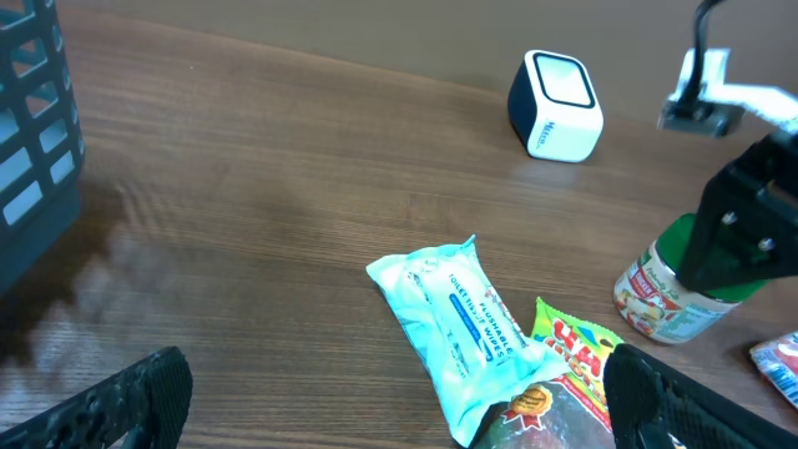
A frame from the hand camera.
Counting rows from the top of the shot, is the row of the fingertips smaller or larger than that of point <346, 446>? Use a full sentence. The row number is smaller for the fingertips.
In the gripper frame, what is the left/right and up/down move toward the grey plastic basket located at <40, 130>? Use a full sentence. In the gripper's own frame, pointing the fingers straight at the grey plastic basket located at <40, 130> calls for a shift of 19.1 centimetres left and 2.4 centimetres up.
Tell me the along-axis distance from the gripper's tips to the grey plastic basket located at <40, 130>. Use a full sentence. In the gripper's forward direction, the gap from the tips to the grey plastic basket located at <40, 130> measures 14.2 centimetres.
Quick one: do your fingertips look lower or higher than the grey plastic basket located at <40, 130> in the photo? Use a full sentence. In the photo, the fingertips appear lower than the grey plastic basket located at <40, 130>.
